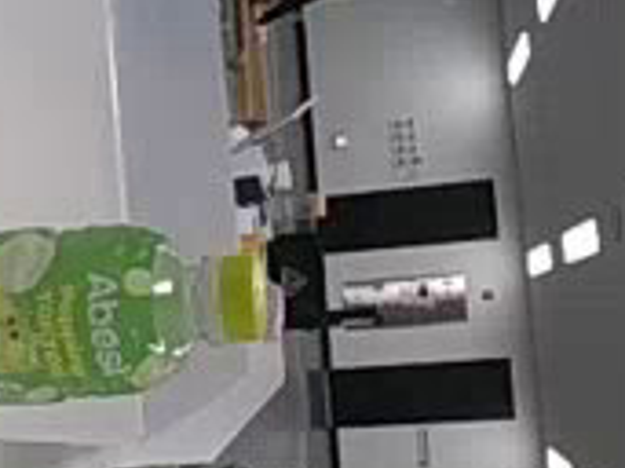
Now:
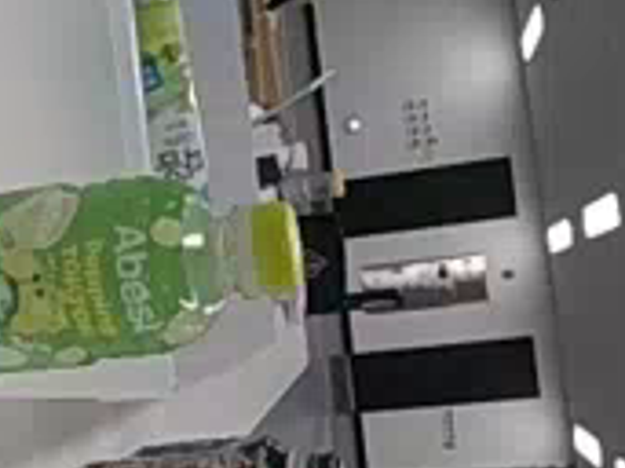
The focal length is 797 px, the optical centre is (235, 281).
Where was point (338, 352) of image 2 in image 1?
[316, 367]
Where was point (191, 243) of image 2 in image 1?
[161, 290]
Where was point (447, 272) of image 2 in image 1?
[428, 291]
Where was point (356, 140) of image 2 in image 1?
[342, 156]
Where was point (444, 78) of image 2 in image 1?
[430, 100]
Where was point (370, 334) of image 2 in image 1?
[349, 350]
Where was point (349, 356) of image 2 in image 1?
[327, 371]
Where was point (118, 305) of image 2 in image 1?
[89, 349]
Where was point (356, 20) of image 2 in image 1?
[345, 40]
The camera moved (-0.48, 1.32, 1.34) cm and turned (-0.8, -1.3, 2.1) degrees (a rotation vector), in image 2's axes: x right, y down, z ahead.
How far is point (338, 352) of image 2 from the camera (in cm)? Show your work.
Same point in image 1: (316, 367)
Lens distortion: small
With the camera's turn undone = (316, 367) rotated by (0.8, 1.3, -2.1) degrees = (337, 353)
Parallax in x = 337 - 338 = -1 px, too small to triangulate
Estimated depth ≈ 839.5 cm
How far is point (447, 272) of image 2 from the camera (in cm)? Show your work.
Same point in image 1: (428, 291)
Lens distortion: small
With the camera's turn undone = (428, 291) rotated by (0.8, 1.3, -2.1) degrees = (447, 272)
Parallax in x = 447 - 447 = 0 px, too small to triangulate
Estimated depth ≈ 818.7 cm
